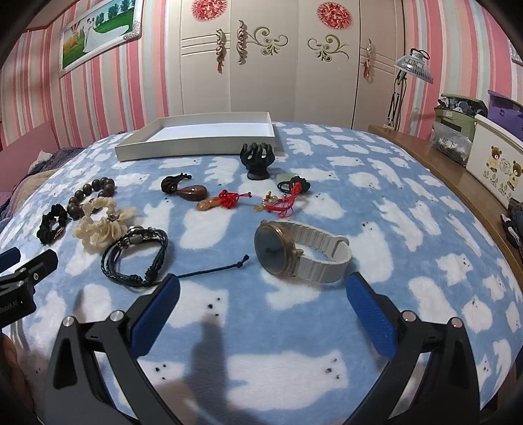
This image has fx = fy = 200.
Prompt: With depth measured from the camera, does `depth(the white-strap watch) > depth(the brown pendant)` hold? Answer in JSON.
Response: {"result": "no"}

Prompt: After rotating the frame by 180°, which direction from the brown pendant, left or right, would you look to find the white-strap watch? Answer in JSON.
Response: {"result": "left"}

